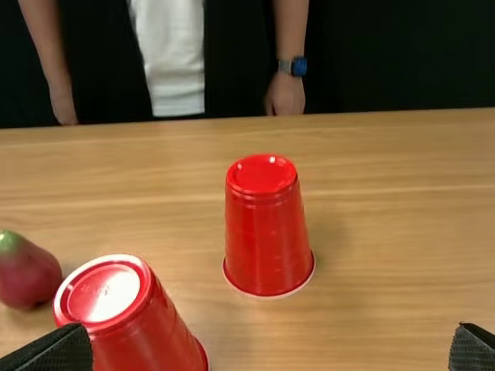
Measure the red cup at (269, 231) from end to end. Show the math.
True size: about 13.5 cm
Edge pixels: (269, 154), (269, 296)
Apparent size = 296 - 154 = 142 px
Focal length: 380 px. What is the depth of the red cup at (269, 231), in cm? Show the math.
Distance from the camera = focal length * true size / apparent size = 380 * 13.5 / 142 = 36.1 cm
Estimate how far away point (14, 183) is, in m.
0.550
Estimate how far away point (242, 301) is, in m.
0.361
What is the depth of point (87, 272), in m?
0.250
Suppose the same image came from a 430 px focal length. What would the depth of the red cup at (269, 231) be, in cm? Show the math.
Distance from the camera = focal length * true size / apparent size = 430 * 13.5 / 142 = 40.9 cm
